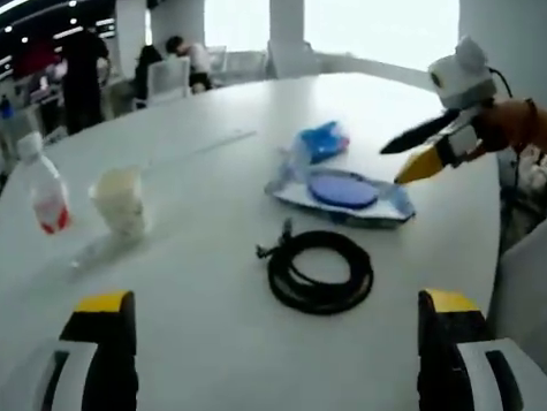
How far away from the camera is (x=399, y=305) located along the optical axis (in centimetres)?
21.1

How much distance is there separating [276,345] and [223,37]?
422.1 centimetres

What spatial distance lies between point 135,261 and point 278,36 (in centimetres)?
314.7

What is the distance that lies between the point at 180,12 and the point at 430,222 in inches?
218.02

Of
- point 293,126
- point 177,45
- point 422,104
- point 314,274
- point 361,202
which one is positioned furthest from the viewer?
point 177,45

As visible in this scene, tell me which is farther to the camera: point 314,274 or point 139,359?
point 314,274

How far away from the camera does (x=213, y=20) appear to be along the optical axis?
3.17 m

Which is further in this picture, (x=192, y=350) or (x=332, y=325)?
(x=332, y=325)

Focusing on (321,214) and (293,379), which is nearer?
(293,379)

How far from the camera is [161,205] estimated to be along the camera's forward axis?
347 millimetres

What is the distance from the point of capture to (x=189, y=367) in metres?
0.17

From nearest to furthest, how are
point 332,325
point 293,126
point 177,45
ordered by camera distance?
point 332,325 < point 293,126 < point 177,45

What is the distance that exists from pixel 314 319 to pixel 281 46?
1589 mm

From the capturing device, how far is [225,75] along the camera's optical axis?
7.994 ft

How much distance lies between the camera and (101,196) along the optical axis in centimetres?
25.1

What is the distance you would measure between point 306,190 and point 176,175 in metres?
0.23

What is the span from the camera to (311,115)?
0.69 m

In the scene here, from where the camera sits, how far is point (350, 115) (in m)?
0.71

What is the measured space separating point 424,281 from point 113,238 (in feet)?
1.30

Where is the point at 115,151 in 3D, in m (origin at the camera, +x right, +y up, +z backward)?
(-0.406, 0.133, -0.522)

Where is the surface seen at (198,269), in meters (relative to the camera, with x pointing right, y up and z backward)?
(-0.082, -0.072, -0.255)

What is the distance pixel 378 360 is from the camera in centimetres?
16.8

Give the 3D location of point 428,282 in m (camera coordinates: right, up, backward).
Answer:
(0.176, -0.090, -0.228)
